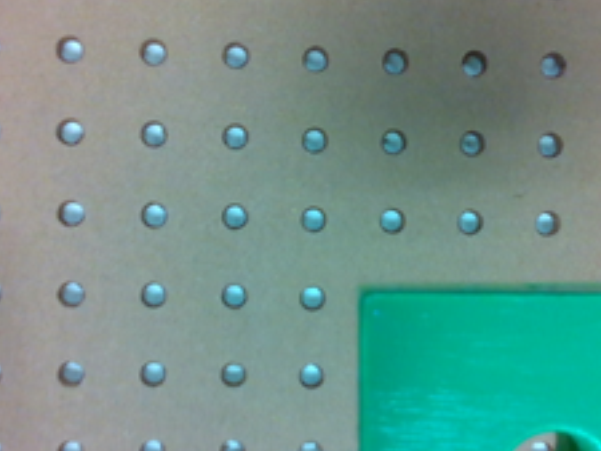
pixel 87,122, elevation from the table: 0 cm
